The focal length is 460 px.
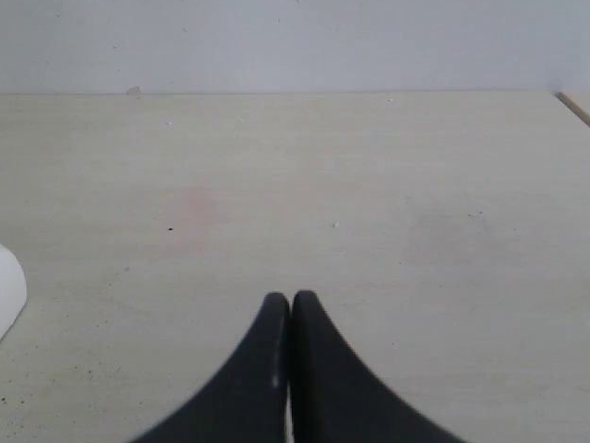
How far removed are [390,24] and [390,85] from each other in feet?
0.270

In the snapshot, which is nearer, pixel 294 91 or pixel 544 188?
pixel 544 188

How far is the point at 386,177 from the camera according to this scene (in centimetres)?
47.7

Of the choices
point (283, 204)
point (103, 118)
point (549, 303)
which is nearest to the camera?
point (549, 303)

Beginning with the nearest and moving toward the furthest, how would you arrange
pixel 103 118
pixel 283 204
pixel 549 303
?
1. pixel 549 303
2. pixel 283 204
3. pixel 103 118

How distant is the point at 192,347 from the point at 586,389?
250 millimetres

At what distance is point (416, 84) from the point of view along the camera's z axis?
2.095 feet

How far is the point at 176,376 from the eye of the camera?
0.301 m

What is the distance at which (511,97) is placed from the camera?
0.629 metres

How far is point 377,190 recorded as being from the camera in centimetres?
46.0

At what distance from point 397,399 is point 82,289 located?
0.339m

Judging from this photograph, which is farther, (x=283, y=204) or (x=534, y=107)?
(x=534, y=107)

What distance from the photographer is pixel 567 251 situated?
39.0 cm

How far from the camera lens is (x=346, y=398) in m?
0.073

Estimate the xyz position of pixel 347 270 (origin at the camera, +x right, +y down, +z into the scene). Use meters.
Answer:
(0.042, 0.039, 0.374)

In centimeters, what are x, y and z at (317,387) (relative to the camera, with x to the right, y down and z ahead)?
(0.4, 2.6, 7.6)

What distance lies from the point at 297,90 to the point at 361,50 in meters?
0.102

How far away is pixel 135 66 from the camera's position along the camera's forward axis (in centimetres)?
61.6

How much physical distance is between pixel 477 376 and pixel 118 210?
0.329 metres

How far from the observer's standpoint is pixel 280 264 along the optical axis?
14.94 inches

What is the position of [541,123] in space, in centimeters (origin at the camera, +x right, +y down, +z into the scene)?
(30.2, -12.0, 56.9)

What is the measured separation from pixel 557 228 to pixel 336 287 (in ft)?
0.691

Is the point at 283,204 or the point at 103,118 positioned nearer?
the point at 283,204
